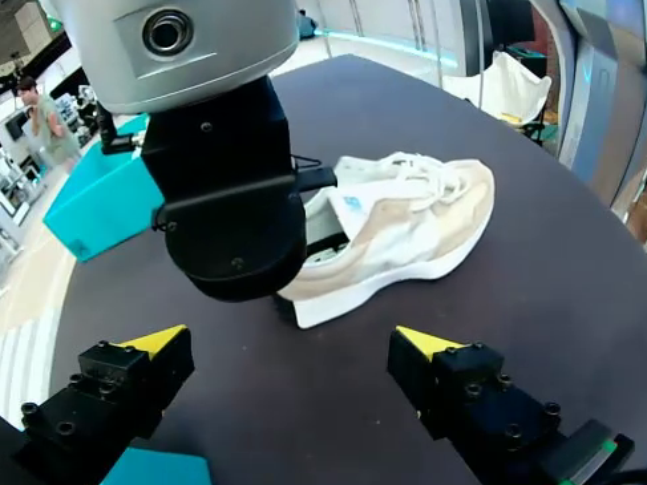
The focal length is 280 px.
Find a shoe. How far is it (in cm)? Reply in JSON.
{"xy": [401, 231], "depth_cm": 23.5}
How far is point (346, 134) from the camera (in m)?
0.522
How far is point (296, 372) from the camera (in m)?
0.251
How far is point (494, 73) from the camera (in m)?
1.099
